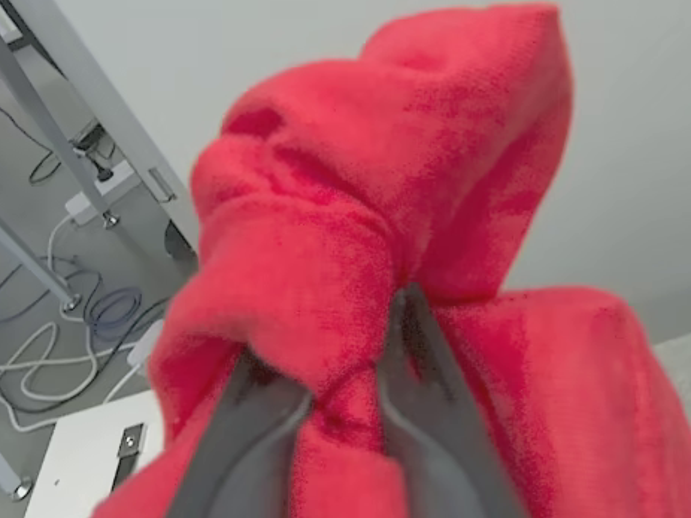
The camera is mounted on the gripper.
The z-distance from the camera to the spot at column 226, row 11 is 48.7 cm.
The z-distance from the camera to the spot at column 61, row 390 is 120.2 cm.
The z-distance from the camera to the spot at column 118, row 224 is 154.3 cm.
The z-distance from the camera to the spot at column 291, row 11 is 48.6 cm.
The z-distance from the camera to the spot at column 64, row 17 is 49.3 cm.
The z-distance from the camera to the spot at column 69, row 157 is 145.8 cm.
